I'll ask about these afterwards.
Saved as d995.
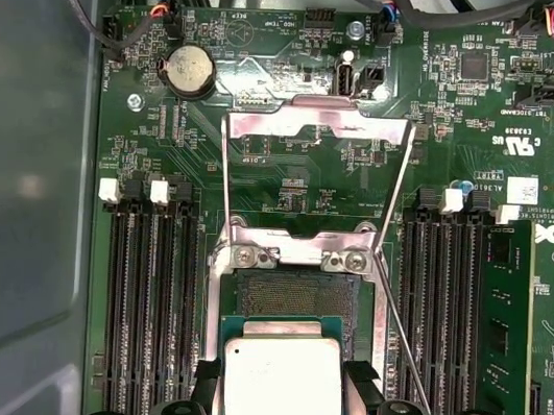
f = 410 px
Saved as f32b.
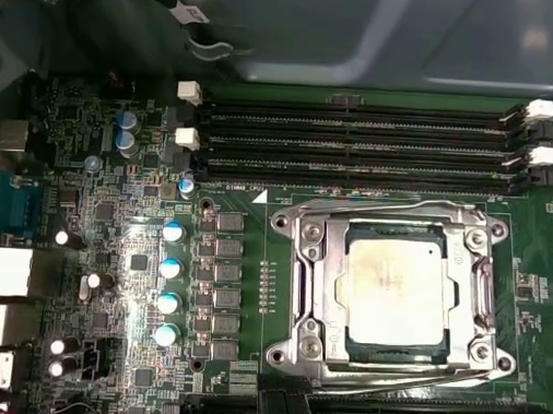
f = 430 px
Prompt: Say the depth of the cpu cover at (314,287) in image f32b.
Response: 0.175 m

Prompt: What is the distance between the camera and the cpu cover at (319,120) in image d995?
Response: 0.131 m

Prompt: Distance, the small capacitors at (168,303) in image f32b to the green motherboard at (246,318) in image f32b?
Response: 0.032 m

